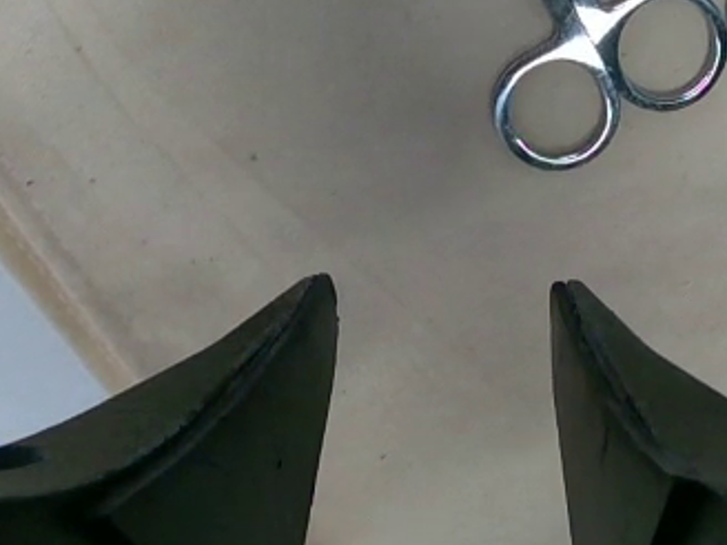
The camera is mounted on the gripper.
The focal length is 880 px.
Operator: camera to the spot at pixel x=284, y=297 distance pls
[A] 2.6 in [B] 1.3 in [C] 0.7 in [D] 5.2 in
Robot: D
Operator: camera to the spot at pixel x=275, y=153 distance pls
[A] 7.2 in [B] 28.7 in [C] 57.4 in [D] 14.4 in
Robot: A
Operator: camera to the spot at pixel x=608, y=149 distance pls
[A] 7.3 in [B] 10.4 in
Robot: A
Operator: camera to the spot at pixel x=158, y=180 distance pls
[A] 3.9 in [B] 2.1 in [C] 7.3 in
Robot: C
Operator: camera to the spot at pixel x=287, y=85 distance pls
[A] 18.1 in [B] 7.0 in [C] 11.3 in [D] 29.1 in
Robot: B
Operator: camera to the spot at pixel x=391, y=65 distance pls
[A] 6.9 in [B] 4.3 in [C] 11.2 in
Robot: A
